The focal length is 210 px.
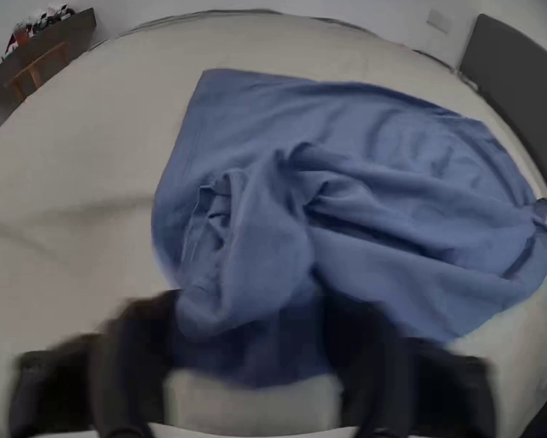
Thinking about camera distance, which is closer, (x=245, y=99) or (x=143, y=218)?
(x=143, y=218)

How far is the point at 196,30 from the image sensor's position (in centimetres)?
37.1

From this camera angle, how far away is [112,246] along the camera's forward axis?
10.2 centimetres

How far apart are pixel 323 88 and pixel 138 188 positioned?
10.56 inches

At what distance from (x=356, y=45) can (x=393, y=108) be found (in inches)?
10.53

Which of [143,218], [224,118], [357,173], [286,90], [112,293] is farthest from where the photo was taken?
[286,90]

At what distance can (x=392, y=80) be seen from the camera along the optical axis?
257 mm

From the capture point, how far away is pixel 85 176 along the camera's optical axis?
0.12 meters

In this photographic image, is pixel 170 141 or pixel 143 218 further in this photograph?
pixel 170 141

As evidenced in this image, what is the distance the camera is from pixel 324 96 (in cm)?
24.8

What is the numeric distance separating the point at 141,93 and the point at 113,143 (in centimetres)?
9.8

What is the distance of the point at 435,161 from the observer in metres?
0.20

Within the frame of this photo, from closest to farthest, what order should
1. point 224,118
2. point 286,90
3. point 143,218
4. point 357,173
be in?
point 143,218 → point 357,173 → point 224,118 → point 286,90

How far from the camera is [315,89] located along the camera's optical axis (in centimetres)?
25.0

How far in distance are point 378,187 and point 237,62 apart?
0.25m

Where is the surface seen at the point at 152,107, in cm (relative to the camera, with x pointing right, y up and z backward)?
(-12.5, 11.5, -17.0)

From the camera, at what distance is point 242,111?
0.715 feet

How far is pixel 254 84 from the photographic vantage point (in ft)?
0.79

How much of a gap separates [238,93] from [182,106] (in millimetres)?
86

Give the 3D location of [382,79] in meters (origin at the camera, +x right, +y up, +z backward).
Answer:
(0.180, 0.216, -0.252)

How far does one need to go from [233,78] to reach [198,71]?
0.172 ft

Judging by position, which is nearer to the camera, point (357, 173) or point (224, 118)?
point (357, 173)

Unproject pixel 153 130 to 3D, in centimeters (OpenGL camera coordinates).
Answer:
(-10.6, 7.8, -15.2)
